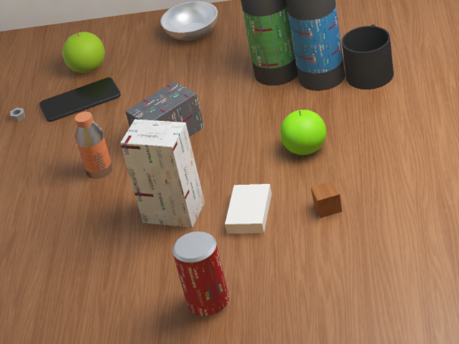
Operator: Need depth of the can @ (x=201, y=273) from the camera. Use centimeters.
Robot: The camera sees the can @ (x=201, y=273) at a depth of 174 cm.
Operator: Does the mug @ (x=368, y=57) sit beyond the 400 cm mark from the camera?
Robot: No.
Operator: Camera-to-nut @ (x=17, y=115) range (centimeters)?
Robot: Seen from the camera, the nut @ (x=17, y=115) lies at a depth of 229 cm.
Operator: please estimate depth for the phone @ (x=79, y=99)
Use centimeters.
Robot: Along the camera's viewing axis, the phone @ (x=79, y=99) is 231 cm out.
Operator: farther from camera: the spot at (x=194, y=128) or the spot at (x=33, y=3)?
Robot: Of the spot at (x=194, y=128) and the spot at (x=33, y=3), the one sitting further away is the spot at (x=33, y=3).
